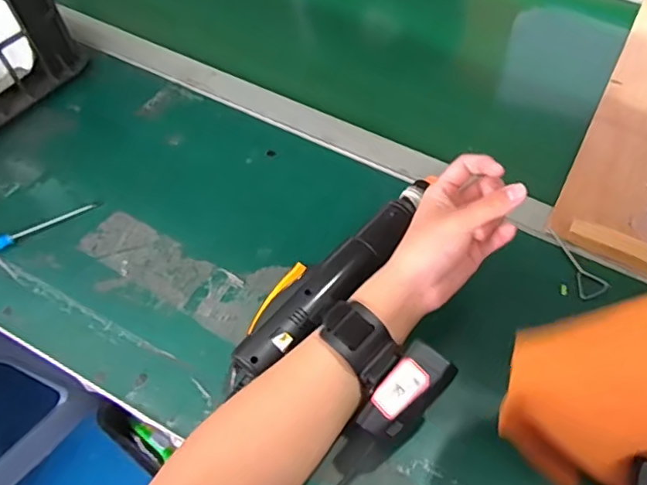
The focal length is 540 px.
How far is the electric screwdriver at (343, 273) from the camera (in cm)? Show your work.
Opposite edges: (229, 371), (433, 178)
True span parallel to the image plane ≈ 23.6 cm
Span in the image = √((433 − 229)² + (371 − 178)²) = 281 px
Depth = focal length × true span ÷ span in the image = 540 × 23.6 ÷ 281 = 45.4 cm
